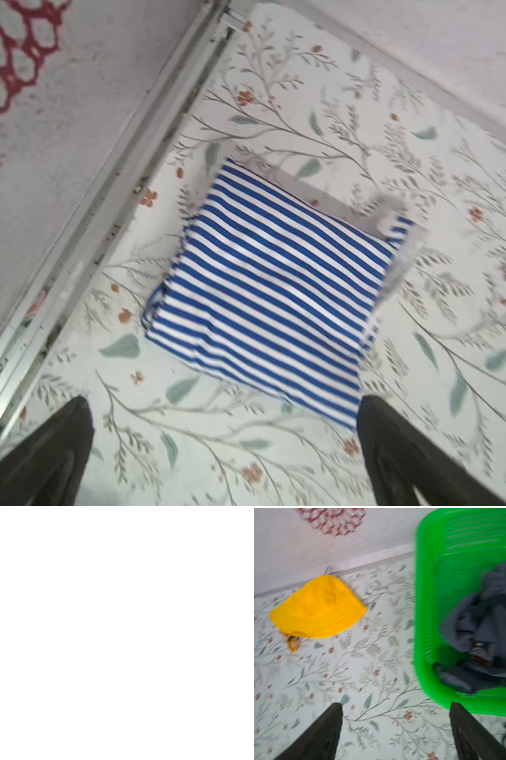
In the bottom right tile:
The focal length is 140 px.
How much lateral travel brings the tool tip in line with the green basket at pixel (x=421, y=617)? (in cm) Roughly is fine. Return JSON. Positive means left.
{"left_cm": -5}

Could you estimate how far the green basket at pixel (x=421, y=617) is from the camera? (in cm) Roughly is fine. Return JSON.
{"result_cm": 24}

